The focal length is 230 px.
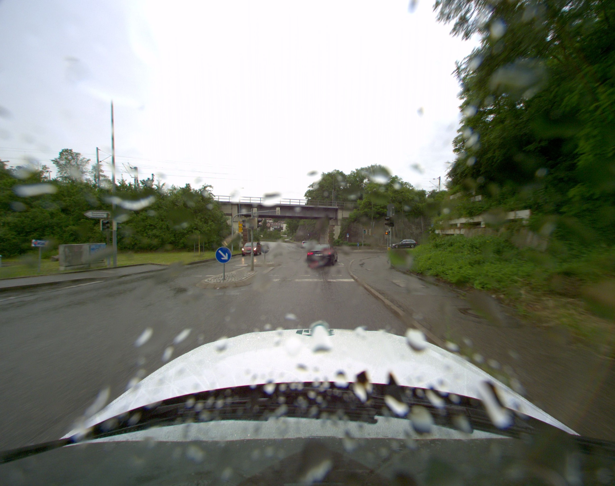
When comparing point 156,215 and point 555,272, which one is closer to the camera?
point 555,272

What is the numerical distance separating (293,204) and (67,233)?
3171cm

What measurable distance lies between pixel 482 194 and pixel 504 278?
762 cm

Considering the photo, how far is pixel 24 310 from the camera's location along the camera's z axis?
18.0 feet

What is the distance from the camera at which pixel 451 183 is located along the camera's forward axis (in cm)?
1223

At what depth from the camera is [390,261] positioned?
1511cm

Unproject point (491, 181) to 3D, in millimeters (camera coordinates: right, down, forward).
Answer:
(9532, -3154, 12175)

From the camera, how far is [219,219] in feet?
114

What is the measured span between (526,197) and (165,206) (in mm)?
38929

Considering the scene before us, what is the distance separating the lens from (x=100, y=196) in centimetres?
2878

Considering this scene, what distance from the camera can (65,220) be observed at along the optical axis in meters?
26.4

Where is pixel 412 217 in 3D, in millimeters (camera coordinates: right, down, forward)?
(19328, -4529, 43946)

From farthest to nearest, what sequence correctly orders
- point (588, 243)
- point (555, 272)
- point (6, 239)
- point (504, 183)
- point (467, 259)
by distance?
point (6, 239) > point (504, 183) > point (467, 259) > point (588, 243) > point (555, 272)

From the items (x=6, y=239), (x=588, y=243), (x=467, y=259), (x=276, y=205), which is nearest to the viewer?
(x=588, y=243)

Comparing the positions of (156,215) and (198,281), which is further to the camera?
(156,215)

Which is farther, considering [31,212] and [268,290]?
[31,212]

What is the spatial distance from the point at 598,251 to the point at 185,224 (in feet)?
117

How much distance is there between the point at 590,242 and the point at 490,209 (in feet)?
15.0

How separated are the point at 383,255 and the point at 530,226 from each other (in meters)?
15.5

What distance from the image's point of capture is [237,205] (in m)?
44.2

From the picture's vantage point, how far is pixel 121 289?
315 inches

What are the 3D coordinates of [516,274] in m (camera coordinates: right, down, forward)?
(5.03, 0.79, 5.64)

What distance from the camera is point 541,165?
26.6 feet
